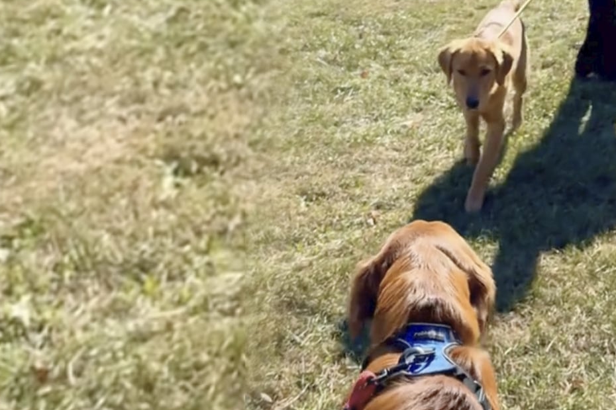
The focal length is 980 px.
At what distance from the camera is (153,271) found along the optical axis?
453cm

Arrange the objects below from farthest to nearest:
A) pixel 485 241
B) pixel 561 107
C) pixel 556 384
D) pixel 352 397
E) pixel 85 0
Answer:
1. pixel 85 0
2. pixel 561 107
3. pixel 485 241
4. pixel 556 384
5. pixel 352 397

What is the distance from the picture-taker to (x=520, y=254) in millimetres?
4530

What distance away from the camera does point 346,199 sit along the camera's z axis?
5.06 m

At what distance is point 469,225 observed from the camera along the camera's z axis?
4772 mm

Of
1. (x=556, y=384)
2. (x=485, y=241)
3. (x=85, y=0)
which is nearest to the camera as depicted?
(x=556, y=384)

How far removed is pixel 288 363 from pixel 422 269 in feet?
4.14

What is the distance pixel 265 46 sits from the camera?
21.8 feet

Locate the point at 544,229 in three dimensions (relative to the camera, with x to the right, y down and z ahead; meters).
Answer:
(1.13, 0.12, 4.69)

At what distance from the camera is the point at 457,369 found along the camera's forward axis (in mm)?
2627

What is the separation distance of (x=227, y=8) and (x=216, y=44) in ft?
2.06

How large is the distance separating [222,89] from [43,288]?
2.08 metres

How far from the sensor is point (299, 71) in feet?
20.7

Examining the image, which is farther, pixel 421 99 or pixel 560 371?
pixel 421 99

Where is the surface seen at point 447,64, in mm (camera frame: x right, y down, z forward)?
(691, -698, 4834)

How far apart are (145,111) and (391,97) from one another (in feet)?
4.84

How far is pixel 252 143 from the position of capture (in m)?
5.54

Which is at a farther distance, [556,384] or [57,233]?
[57,233]

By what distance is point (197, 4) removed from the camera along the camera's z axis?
281 inches

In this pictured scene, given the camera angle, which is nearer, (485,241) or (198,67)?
(485,241)

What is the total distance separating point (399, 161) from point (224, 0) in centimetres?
254

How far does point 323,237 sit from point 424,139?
1.02m

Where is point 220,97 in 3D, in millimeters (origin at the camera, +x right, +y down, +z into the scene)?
(-537, -659, 5973)
